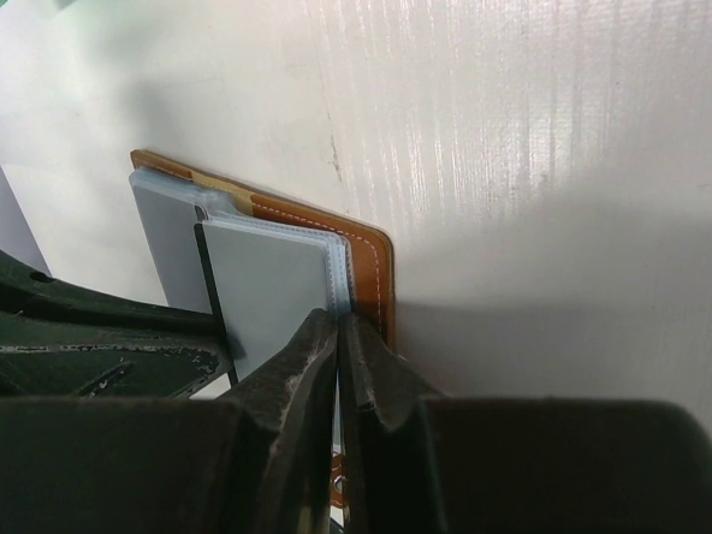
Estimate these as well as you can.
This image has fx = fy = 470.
- Which is nearest the camera out of the spot at pixel x=294, y=83 and the spot at pixel x=27, y=55?
- the spot at pixel x=294, y=83
- Let me know the depth of the spot at pixel x=669, y=15. In cm, please.
- approx. 6.8cm
- depth from camera for the spot at pixel x=135, y=69
In cm, please.
- approx. 19.1cm
